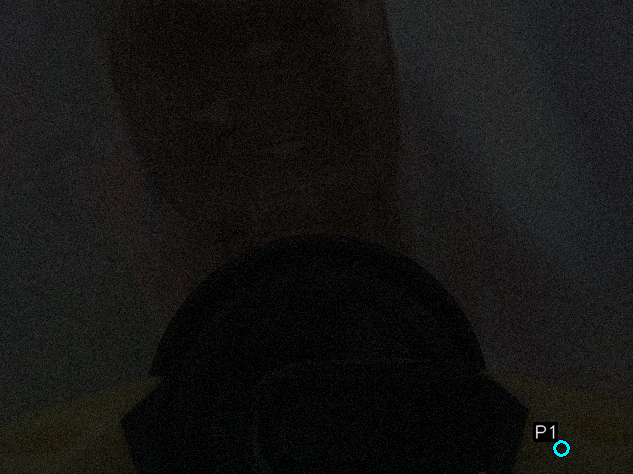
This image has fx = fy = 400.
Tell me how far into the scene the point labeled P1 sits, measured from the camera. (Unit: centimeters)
6.1
